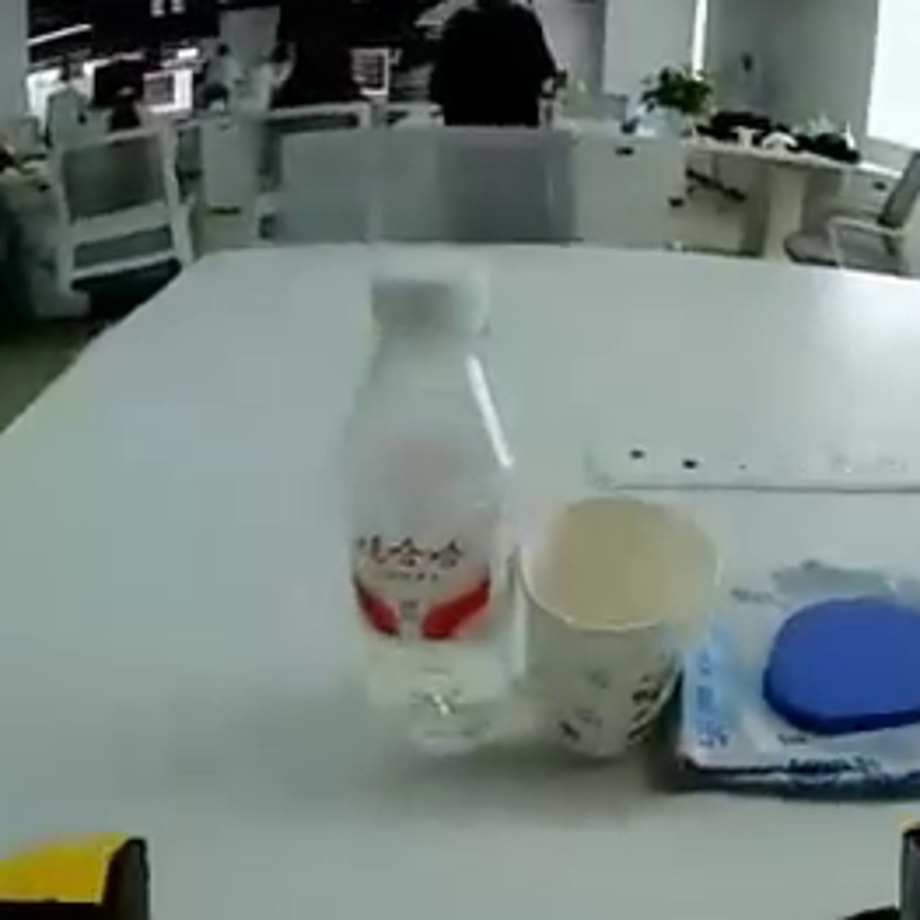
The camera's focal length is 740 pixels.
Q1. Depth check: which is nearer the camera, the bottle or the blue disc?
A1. bottle

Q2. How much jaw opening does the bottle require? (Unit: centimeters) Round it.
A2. 4

